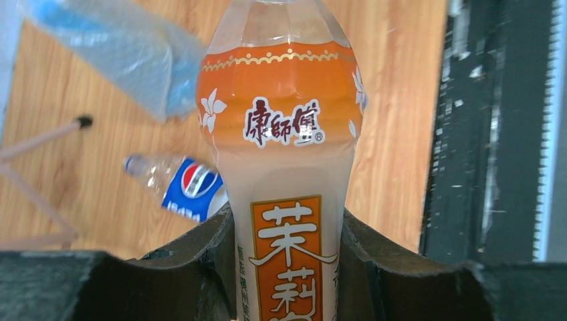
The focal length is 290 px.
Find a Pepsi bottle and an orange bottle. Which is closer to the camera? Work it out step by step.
Pepsi bottle: pixel (184, 183), depth: about 39.2 cm
Orange bottle: pixel (282, 96), depth: about 7.5 cm
Compare the depths: 7.5 < 39.2
Closer to the camera: orange bottle
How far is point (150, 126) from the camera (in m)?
0.451
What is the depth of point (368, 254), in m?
0.075
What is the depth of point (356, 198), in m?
0.382
